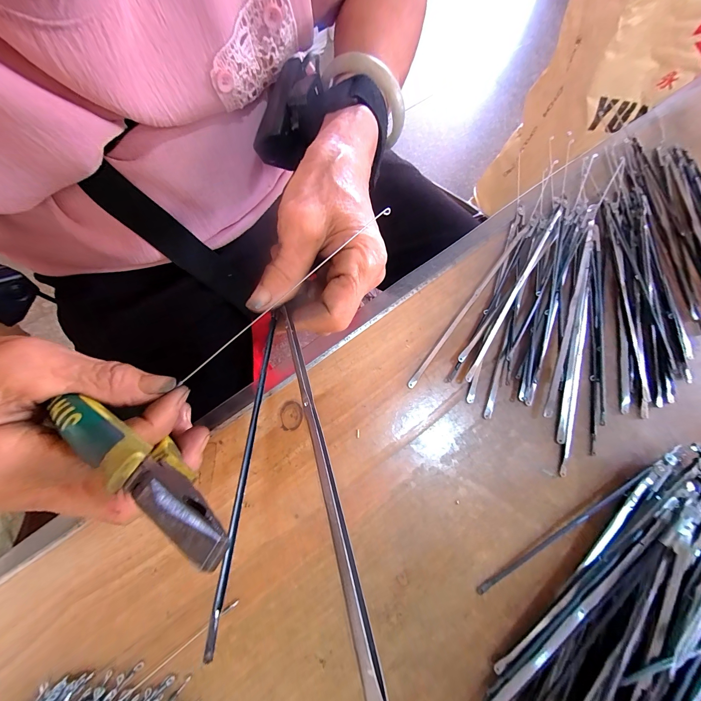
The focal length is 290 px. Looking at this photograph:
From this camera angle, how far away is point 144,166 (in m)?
0.22

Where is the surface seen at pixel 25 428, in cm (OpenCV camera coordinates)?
(-13.4, 3.2, 12.1)

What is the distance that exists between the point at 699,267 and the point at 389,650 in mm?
379

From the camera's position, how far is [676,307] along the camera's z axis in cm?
24.5

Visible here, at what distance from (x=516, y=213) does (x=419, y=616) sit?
12.47 inches

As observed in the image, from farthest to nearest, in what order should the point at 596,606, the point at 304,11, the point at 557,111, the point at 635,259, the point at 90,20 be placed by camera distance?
the point at 557,111 → the point at 635,259 → the point at 304,11 → the point at 596,606 → the point at 90,20

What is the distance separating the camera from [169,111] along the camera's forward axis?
0.651 ft

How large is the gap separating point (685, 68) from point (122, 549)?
923 millimetres

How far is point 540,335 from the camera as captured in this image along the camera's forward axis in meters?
0.23

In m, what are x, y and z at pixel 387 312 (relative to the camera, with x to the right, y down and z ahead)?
(0.030, -0.031, 0.239)

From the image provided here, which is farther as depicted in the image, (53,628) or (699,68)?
(699,68)

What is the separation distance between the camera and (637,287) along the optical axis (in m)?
0.24

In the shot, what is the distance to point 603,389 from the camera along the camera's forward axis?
0.732ft

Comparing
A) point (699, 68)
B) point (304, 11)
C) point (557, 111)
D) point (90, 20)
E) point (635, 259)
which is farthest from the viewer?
point (557, 111)

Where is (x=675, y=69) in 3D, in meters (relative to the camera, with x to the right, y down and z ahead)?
(0.520, -0.450, 0.472)

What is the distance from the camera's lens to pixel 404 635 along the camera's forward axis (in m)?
0.18

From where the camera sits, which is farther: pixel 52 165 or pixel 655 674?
pixel 52 165

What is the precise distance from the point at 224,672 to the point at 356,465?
0.447 feet

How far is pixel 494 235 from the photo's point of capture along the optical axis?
0.865 ft

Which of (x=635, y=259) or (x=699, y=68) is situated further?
(x=699, y=68)

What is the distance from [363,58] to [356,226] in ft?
0.45

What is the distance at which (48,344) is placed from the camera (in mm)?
135

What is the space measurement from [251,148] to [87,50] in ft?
0.40
